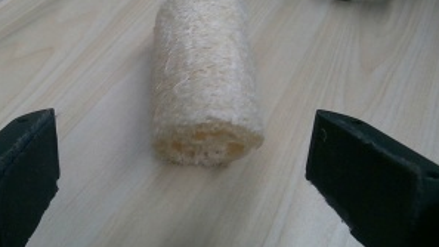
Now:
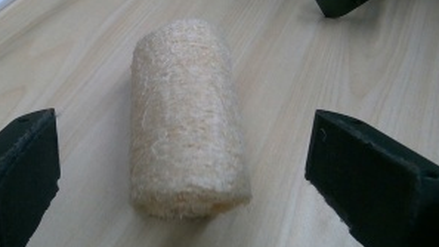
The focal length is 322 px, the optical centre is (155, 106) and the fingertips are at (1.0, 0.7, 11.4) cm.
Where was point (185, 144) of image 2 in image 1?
[205, 84]
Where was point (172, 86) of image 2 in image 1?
[194, 37]
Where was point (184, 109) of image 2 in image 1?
[205, 55]
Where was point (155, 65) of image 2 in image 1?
[178, 21]
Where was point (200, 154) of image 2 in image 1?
[219, 92]
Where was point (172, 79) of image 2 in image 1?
[194, 31]
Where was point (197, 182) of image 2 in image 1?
[216, 115]
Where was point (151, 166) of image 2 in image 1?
[173, 104]
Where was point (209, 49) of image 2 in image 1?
[228, 8]
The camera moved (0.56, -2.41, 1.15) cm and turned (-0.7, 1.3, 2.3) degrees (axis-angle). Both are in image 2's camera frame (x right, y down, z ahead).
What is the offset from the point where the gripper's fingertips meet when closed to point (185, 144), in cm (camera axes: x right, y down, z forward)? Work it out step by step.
In image 1: (205, 84)
Lens distortion: small
Without the rotation = (205, 84) rotated by (0.7, -1.3, -2.3) degrees = (197, 78)
Disparity in y = 78 - 144 = -66 px
Pixels from centre = 78 - 106 = -28 px
Depth = (focal length * move down - pixels from centre * move ahead) / disparity = (322 * (-2.41) - (-28) * 1.15) / (-66) = (-776.02 - (-32.2)) / (-66) = -743.82 / (-66) = 11.3 cm
Right of the camera = (x - centre x) * depth / focal length = (185 - 155) * 11.3 / 322 = 1.1 cm
Down from the camera = (y - centre y) * depth / focal length = (144 - 106) * 11.3 / 322 = 1.3 cm
From the fingertips = (right, down, depth) - fingertips = (1.1, 1.3, 11.3) - (1.0, 0.7, 11.4) = (0.1, 0.6, -0.1) cm
Is that point where the fingertips would close? yes
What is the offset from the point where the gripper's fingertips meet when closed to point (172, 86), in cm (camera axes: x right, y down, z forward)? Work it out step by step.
In image 1: (194, 37)
Lens distortion: small
Without the rotation = (194, 37) rotated by (0.7, -1.3, -2.3) degrees = (184, 32)
Disparity in y = 32 - 86 = -54 px
Pixels from centre = 32 - 106 = -74 px
Depth = (focal length * move down - pixels from centre * move ahead) / disparity = (322 * (-2.41) - (-74) * 1.15) / (-54) = (-776.02 - (-85.1)) / (-54) = -690.92 / (-54) = 12.8 cm
Right of the camera = (x - centre x) * depth / focal length = (172 - 155) * 12.8 / 322 = 0.7 cm
Down from the camera = (y - centre y) * depth / focal length = (86 - 106) * 12.8 / 322 = -0.8 cm
From the fingertips = (right, down, depth) - fingertips = (0.7, -0.8, 12.8) - (1.0, 0.7, 11.4) = (-0.3, -1.5, 1.4) cm
Is that point where the fingertips would close? no
